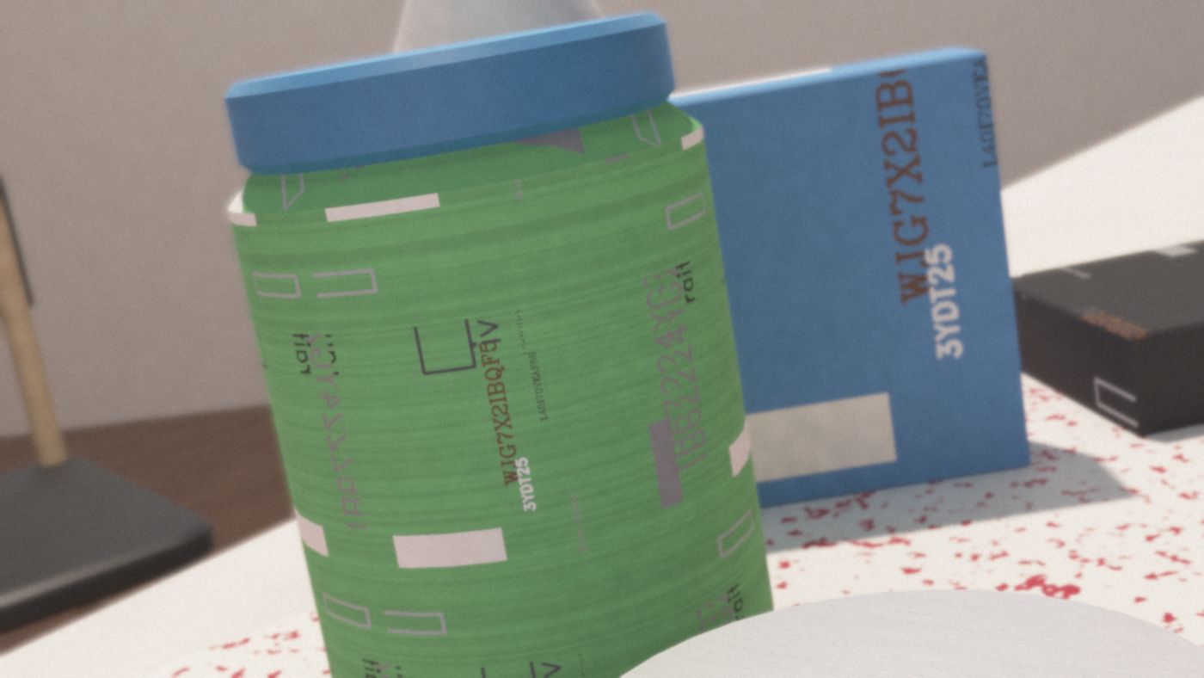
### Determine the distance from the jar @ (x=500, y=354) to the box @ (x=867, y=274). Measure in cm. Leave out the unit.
13.0

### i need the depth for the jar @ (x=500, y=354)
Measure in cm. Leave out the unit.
22.7

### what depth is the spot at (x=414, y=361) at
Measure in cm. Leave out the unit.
22.8

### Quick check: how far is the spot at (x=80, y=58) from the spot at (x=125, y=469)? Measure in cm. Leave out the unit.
101.7

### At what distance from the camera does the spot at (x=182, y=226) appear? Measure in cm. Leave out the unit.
368.7

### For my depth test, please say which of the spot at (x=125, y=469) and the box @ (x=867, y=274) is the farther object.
spot at (x=125, y=469)

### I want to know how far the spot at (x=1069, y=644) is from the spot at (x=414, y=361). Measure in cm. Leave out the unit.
10.2

